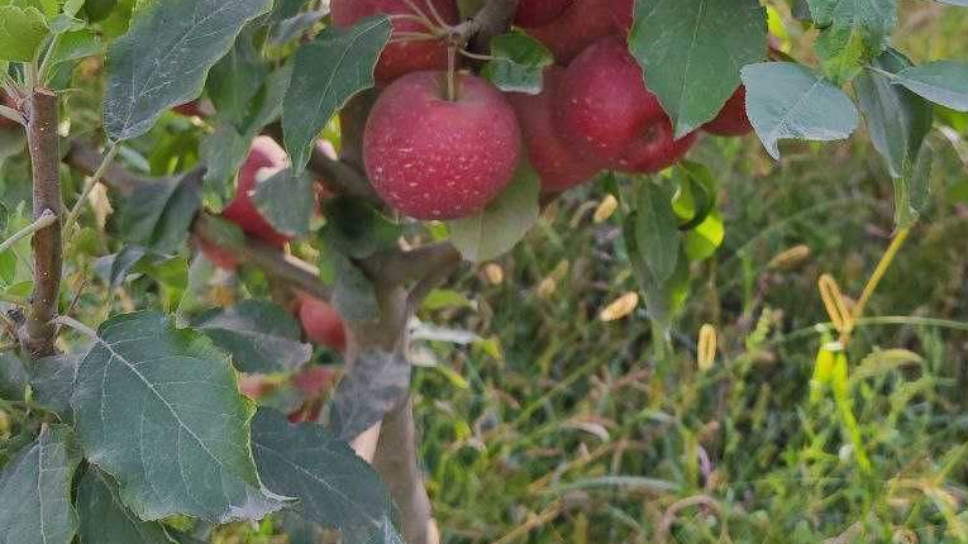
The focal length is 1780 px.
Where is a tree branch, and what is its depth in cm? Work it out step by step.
Position in the image: (47, 233)
Edges: (44, 87), (44, 356)
Span in pixels = 356 - 87 = 269 px
Actual span ≈ 11.0 cm
Distance from the camera = focal length · actual span / span in pixels = 1780 · 11.0 / 269 = 72.8 cm
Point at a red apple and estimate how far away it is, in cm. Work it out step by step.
Position in the image: (439, 146)
Edges: (363, 157), (519, 134)
Span in pixels = √((519 - 363)² + (157 - 134)²) = 158 px
Actual span ≈ 7.7 cm
Distance from the camera = focal length · actual span / span in pixels = 1780 · 7.7 / 158 = 86.7 cm
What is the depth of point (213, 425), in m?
0.68
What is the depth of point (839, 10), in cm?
72.8
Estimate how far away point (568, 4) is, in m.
0.90
